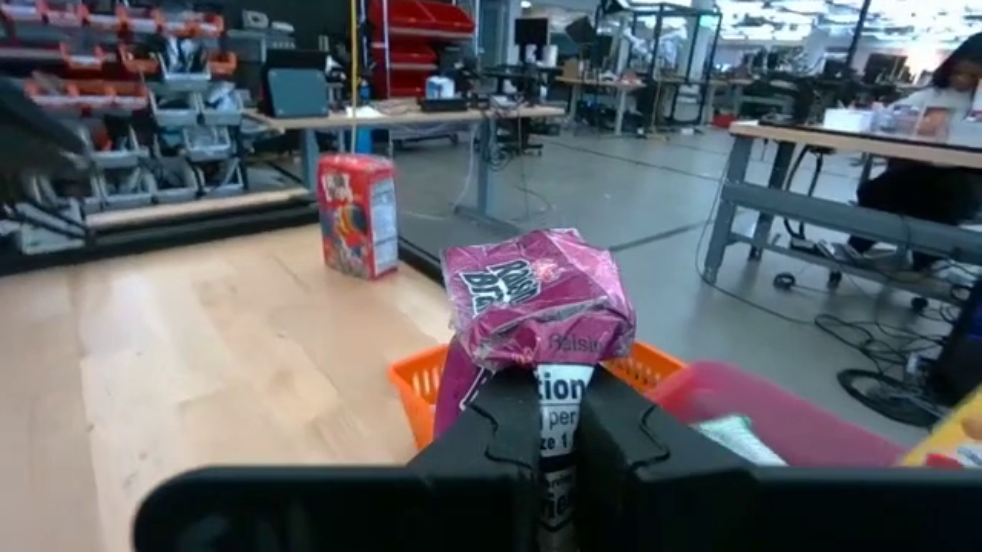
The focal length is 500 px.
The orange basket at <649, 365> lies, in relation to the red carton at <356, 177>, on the right side of it in the image.
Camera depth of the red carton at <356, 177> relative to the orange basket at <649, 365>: farther.
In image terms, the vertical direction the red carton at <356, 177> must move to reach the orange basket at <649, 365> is down.
